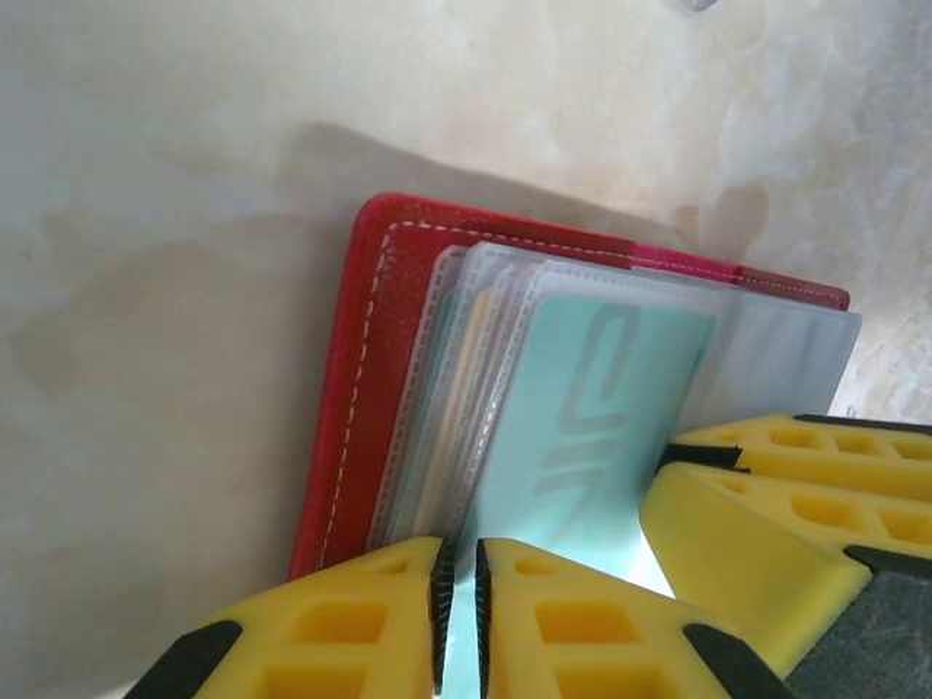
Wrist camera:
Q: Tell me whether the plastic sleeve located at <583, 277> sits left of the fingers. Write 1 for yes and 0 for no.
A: 0
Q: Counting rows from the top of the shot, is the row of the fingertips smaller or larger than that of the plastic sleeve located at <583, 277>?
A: The row number is larger for the fingertips.
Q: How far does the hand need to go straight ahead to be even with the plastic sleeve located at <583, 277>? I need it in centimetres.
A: 1.3 cm ahead.
